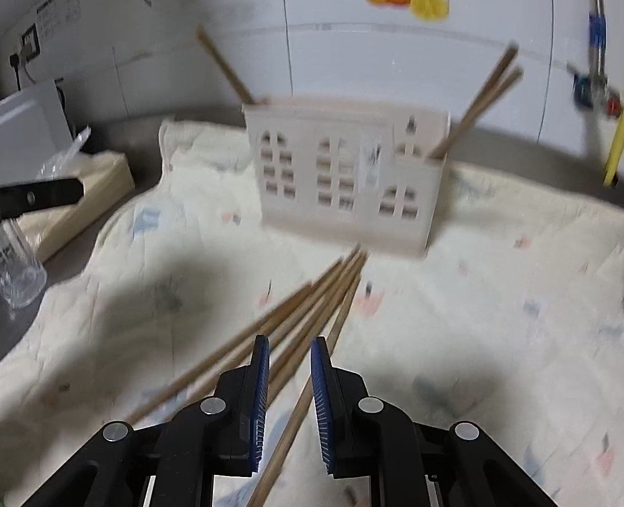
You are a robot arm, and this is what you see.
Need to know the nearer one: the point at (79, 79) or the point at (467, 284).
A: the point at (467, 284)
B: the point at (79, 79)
A
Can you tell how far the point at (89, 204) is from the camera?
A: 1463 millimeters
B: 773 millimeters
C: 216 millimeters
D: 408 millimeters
D
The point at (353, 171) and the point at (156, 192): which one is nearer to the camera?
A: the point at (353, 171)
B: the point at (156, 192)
A
